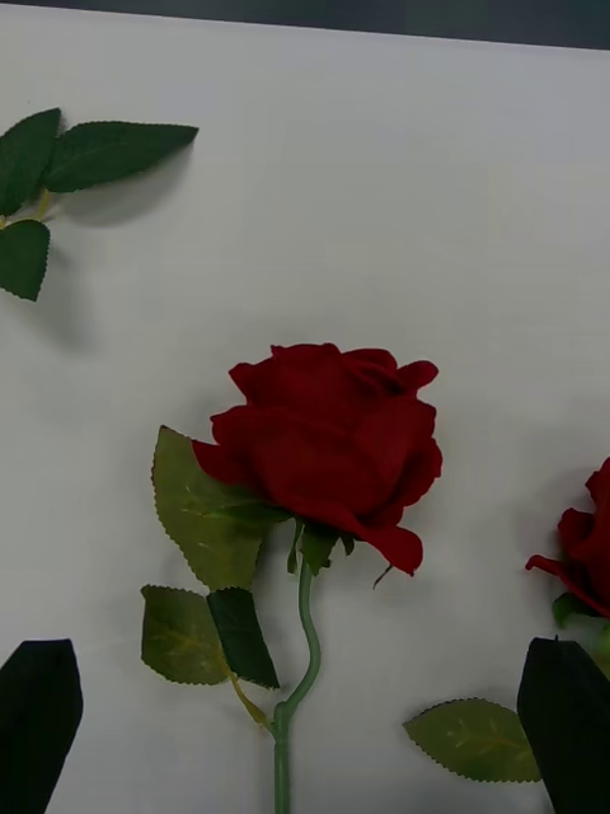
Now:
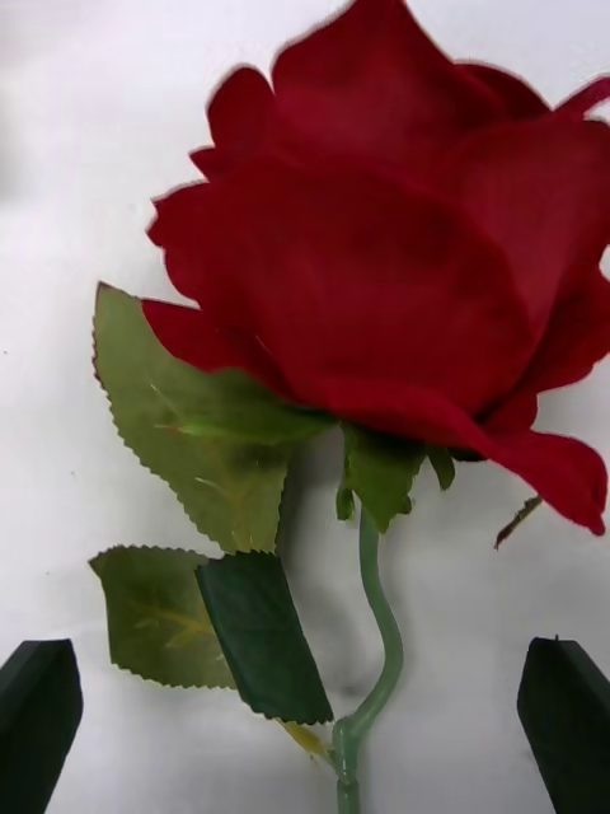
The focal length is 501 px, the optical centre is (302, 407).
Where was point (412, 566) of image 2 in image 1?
[328, 604]
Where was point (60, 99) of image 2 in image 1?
[128, 297]
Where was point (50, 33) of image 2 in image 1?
[126, 256]
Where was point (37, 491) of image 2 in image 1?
[90, 548]
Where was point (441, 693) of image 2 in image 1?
[342, 686]
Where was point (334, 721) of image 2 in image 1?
[276, 703]
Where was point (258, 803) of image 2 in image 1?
[222, 761]
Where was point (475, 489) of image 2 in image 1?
[368, 557]
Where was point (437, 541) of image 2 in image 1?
[344, 588]
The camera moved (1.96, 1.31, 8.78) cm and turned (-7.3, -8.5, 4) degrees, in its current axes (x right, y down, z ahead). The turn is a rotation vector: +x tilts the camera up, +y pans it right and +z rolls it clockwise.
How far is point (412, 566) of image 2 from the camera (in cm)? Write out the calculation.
Same point in image 1: (328, 604)
Lens distortion: small
Without the rotation = (328, 604) rotated by (7.3, 8.5, -4) degrees = (412, 532)
Parallax in y = 532 - 566 = -34 px
Pixels from centre = 532 - 407 = 125 px
Depth = (focal length * move down - pixels from centre * move ahead) / parallax = (501 * 1.31 - 125 * 8.78) / (-34) = (656.31 - 1097.5) / (-34) = -441.19 / (-34) = 13.0 cm
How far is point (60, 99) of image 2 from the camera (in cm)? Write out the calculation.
Same point in image 1: (128, 297)
Lens distortion: small
Without the rotation = (128, 297) rotated by (7.3, 8.5, -4) degrees = (194, 244)
Parallax in y = 244 - 99 = 145 px
Pixels from centre = 244 - 407 = -163 px
Depth = (focal length * move down - pixels from centre * move ahead) / parallax = (501 * 1.31 - (-163) * 8.78) / 145 = (656.31 - (-1431.14)) / 145 = 2087.45 / 145 = 14.4 cm
